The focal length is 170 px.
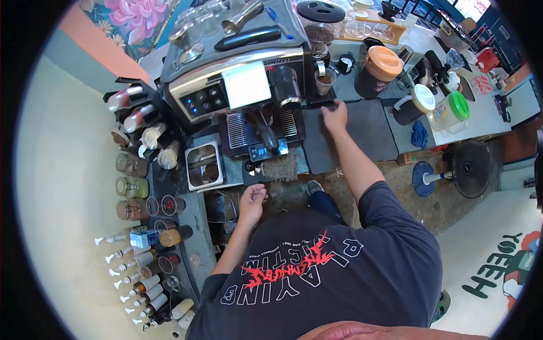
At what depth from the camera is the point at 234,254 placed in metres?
0.452

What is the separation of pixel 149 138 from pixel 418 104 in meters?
1.102

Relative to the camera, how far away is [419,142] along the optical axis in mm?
660

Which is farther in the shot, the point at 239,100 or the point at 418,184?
the point at 418,184

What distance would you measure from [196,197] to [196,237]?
0.641 feet

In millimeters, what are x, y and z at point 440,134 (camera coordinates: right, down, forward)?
(945, -200, 700)

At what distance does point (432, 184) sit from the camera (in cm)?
144.8

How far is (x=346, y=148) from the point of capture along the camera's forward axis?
0.525 m

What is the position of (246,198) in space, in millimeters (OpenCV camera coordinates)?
(-115, 94, 540)

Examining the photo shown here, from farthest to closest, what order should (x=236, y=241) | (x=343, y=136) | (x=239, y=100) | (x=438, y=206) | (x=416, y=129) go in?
(x=438, y=206) > (x=416, y=129) > (x=343, y=136) > (x=236, y=241) > (x=239, y=100)

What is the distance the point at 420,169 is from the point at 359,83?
145.0 centimetres

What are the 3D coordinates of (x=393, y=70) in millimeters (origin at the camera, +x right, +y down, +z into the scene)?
(428, -377, 492)

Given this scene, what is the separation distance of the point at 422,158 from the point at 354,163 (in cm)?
168.6

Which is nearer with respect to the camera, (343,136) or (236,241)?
(236,241)

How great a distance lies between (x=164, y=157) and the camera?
62.0cm

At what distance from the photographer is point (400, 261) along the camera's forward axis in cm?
17.3

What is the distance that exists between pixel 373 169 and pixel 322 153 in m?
0.294

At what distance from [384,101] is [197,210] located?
1064 millimetres

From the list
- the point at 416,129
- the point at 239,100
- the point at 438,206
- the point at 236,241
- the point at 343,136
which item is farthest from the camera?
the point at 438,206

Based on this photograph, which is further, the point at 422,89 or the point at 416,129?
the point at 416,129

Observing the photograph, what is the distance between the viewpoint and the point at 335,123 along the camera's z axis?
1.873 feet

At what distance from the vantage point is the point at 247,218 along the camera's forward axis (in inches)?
20.07

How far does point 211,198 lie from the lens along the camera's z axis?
49.24 inches
